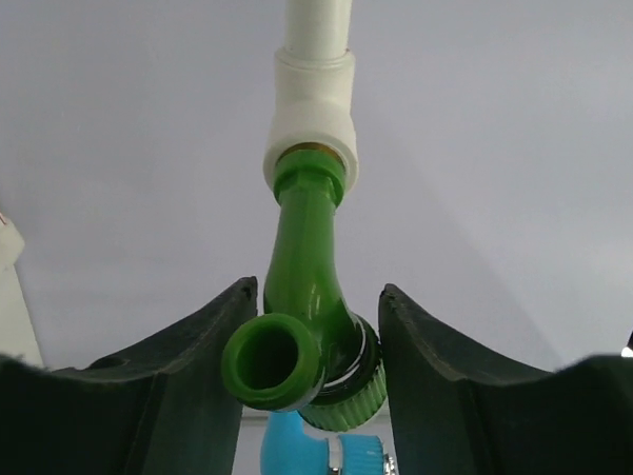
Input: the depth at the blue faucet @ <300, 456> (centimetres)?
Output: about 22.5 cm
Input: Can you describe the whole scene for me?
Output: A shiny green faucet hangs from a white pipe fitting, with two dark gripper fingers on either side of it. Part of a light blue fixture shows below it, and the background is a plain pale grey surface.
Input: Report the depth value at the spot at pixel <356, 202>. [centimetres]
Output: about 54.8 cm
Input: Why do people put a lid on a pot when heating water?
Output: A lid keeps heat in, so the water boils sooner.
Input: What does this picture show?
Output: It shows two dark gripper fingers around a green faucet attached to a white pipe.
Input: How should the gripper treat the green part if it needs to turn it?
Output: Hold it firmly but gently and turn it slowly, so the pipe joint isn't strained.
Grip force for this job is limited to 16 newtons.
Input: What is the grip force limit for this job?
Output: 16 newtons
